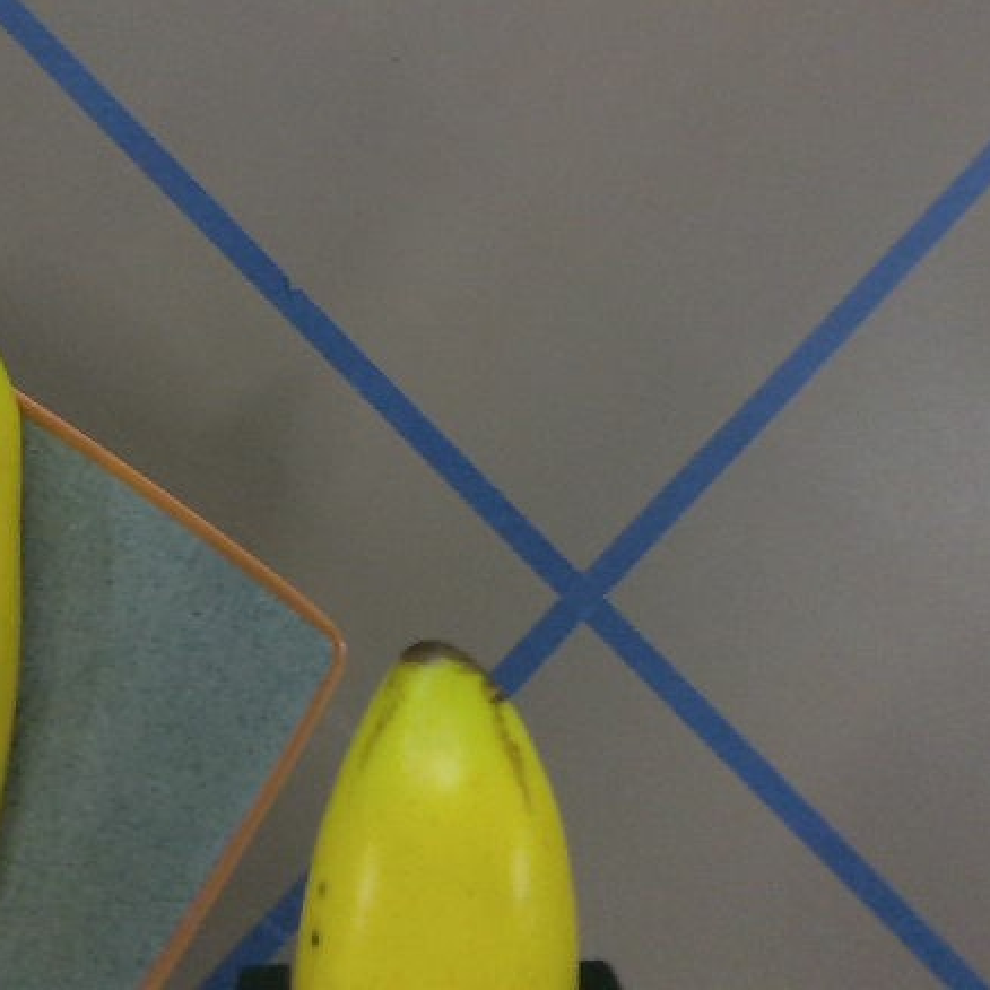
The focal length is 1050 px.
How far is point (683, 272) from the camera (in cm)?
34.3
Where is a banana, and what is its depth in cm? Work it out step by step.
Location: (437, 889)
Edge pixels: (326, 815), (559, 815)
Size in the image = 559 − 326 = 233 px
Real size ≈ 3.3 cm
Distance from the camera = focal length × real size ÷ size in the image = 1050 × 3.3 ÷ 233 = 14.9 cm
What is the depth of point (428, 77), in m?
0.34
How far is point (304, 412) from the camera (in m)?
0.33
